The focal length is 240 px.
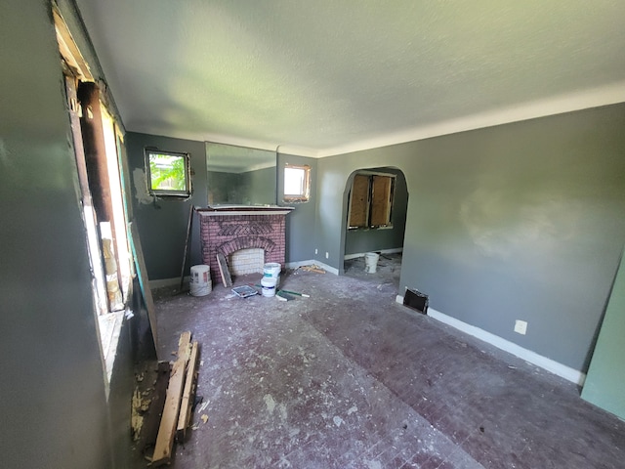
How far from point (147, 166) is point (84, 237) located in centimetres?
300

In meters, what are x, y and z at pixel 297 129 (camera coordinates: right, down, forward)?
(-0.20, -1.38, 3.15)

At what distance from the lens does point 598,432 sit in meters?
1.62

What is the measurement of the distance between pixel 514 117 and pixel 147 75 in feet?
10.3

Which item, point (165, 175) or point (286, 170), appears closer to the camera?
point (165, 175)

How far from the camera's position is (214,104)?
7.75 feet

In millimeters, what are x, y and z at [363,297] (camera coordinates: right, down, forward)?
(764, 938, 3572)

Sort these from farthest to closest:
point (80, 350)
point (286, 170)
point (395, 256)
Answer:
point (395, 256), point (286, 170), point (80, 350)

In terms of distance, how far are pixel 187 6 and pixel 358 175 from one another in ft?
15.2

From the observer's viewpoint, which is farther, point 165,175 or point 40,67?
point 165,175

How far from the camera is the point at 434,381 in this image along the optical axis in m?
2.00

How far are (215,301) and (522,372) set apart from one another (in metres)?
3.39

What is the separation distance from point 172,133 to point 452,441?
4.38 metres

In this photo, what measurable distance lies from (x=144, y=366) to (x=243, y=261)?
232cm

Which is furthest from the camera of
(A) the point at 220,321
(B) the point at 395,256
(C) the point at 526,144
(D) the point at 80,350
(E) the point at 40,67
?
(B) the point at 395,256

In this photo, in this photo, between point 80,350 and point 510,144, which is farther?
point 510,144

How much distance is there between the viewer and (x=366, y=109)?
92.4 inches

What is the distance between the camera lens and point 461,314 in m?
2.76

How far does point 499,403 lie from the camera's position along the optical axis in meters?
1.82

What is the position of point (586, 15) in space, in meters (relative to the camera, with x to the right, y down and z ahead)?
(1.24, -1.00, 1.09)

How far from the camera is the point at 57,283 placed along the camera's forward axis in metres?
0.62

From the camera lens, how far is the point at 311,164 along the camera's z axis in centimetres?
472

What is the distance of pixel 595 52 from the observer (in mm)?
1355
